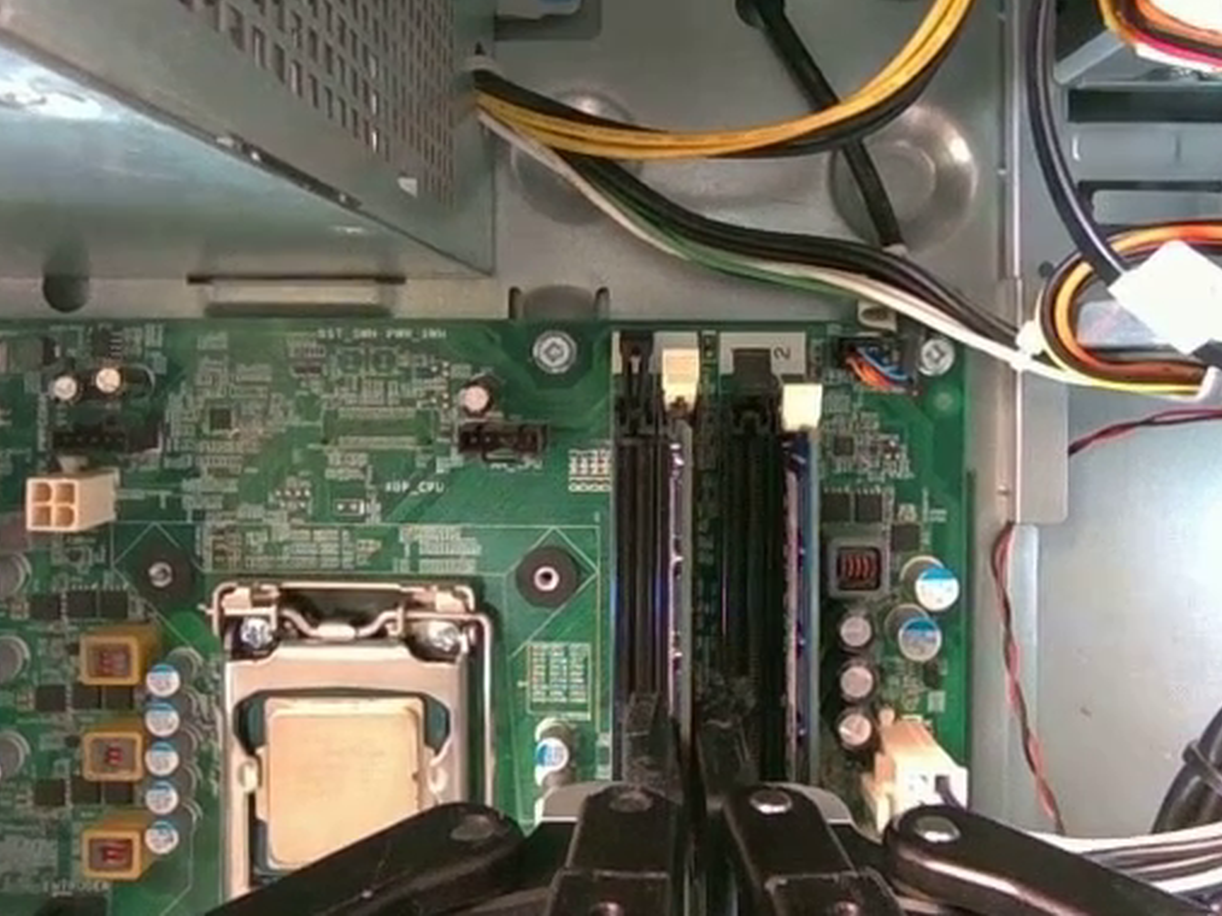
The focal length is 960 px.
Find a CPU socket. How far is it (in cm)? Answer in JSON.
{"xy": [353, 760], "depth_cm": 17.7}
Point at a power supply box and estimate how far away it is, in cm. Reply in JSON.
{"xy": [220, 3], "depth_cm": 6.9}
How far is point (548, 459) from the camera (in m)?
0.183
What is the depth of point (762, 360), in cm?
18.0
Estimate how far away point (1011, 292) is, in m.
0.188
